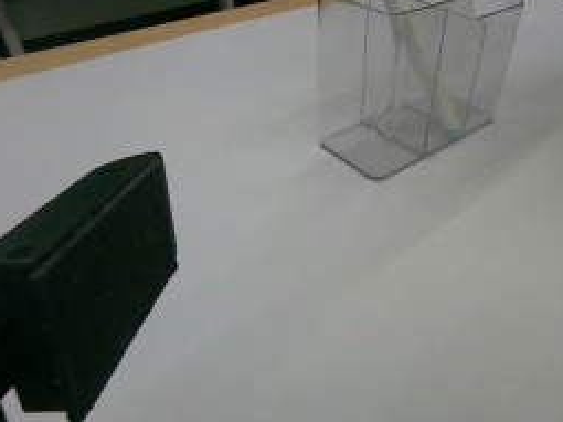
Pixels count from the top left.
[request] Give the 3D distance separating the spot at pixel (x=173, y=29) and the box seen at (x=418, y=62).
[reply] 377 millimeters
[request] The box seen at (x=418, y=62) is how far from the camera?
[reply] 252 millimeters
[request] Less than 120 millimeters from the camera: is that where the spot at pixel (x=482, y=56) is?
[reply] No
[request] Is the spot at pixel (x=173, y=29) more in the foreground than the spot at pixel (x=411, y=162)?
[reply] No
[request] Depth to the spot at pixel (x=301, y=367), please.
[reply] 201 millimeters
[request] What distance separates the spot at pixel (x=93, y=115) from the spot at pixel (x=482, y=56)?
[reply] 280 millimeters
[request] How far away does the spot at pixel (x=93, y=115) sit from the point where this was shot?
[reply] 375 millimeters
